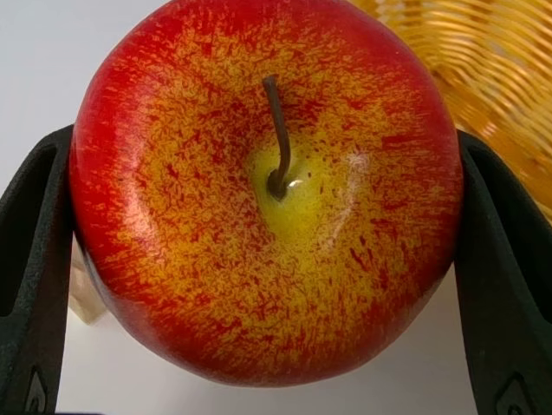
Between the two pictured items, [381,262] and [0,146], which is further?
[0,146]

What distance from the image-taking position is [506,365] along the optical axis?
9.3cm

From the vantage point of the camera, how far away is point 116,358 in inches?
7.15

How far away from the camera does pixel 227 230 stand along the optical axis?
93mm

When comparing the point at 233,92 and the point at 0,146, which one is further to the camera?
the point at 0,146

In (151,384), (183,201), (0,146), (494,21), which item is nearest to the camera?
(183,201)

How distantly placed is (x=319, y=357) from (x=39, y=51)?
21.7 cm

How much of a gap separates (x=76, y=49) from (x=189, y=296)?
204 mm

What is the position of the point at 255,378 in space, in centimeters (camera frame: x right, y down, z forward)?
(-0.4, 2.8, 9.5)

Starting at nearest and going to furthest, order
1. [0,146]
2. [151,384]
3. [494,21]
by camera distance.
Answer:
1. [151,384]
2. [0,146]
3. [494,21]

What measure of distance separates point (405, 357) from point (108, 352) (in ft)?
0.336

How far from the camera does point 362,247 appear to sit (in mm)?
98

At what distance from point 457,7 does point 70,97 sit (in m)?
0.176

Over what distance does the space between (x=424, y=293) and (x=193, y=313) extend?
0.042 metres

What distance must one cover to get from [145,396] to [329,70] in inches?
4.92

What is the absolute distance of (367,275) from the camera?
0.097m

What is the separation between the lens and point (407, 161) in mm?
102

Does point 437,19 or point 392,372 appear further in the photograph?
point 437,19

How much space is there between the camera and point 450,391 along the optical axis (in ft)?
0.663

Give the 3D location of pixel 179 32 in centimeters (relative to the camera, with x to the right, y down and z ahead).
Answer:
(-1.7, -3.2, 9.8)

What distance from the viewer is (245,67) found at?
0.323ft

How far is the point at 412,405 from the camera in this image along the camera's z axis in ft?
0.645

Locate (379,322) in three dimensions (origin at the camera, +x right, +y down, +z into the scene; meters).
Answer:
(0.017, 0.019, 0.098)
